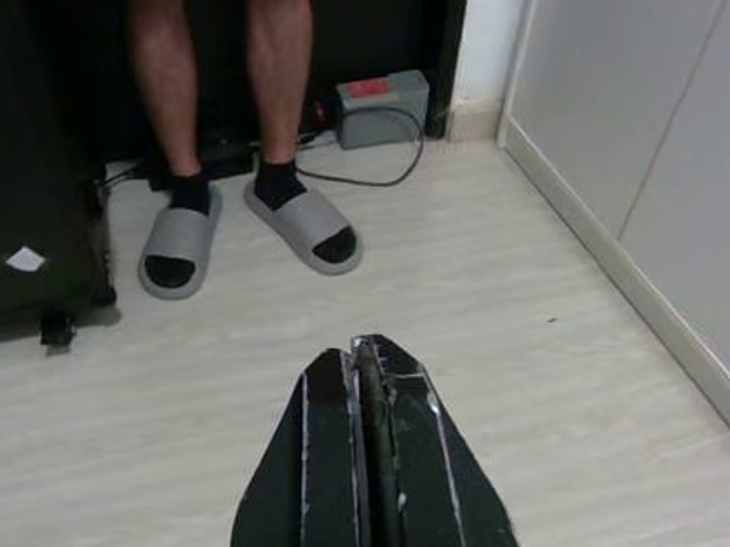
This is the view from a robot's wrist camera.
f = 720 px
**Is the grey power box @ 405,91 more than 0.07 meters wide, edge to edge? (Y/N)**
Y.

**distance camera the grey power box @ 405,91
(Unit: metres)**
1.30 meters.

